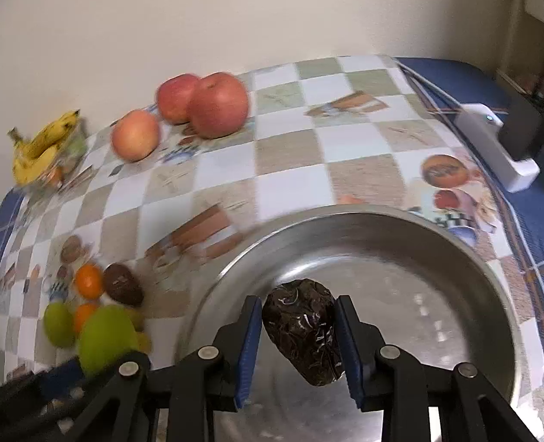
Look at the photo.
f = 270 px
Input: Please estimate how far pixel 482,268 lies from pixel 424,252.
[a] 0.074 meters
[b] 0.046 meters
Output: b
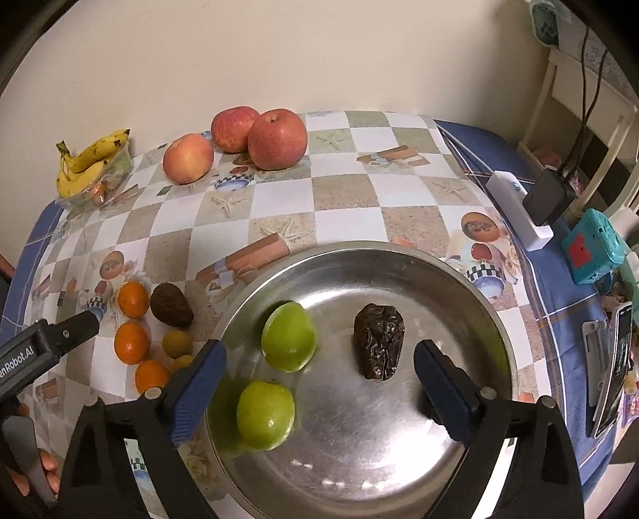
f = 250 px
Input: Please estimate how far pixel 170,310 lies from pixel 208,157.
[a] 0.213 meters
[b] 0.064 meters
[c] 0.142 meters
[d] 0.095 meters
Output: a
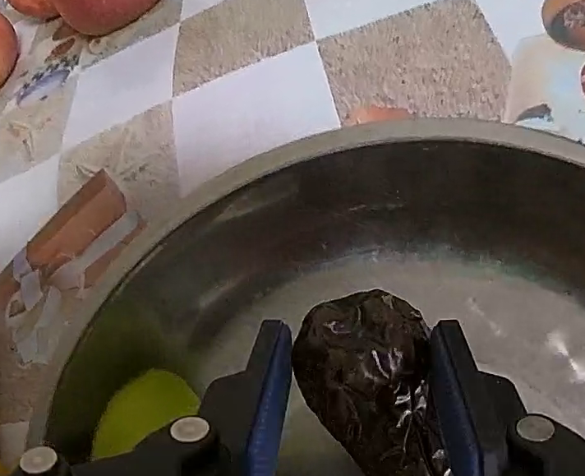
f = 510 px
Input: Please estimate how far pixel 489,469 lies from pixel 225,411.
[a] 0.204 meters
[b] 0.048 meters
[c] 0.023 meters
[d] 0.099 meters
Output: b
